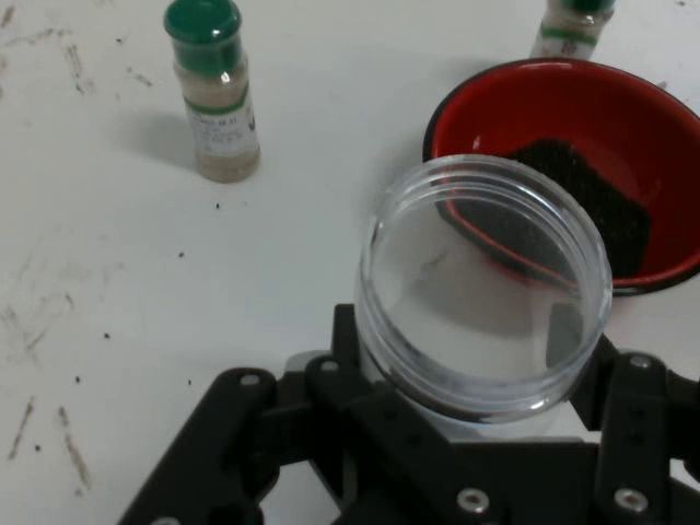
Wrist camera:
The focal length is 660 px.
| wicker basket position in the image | no wicker basket visible |
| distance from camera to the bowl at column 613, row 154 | 385 mm |
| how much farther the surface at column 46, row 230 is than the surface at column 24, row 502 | 77 mm |
